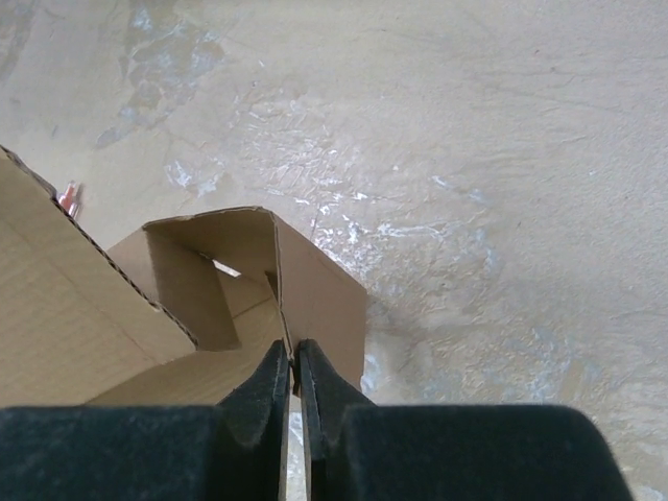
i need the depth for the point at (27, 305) 13.0 cm.
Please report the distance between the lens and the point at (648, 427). 17.0 cm.
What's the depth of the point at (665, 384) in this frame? 17.1 cm.
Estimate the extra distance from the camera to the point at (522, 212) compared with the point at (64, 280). 7.3 cm.
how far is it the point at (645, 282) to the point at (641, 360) 2.9 cm.
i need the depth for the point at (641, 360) 17.4 cm.
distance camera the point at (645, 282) 17.9 cm.
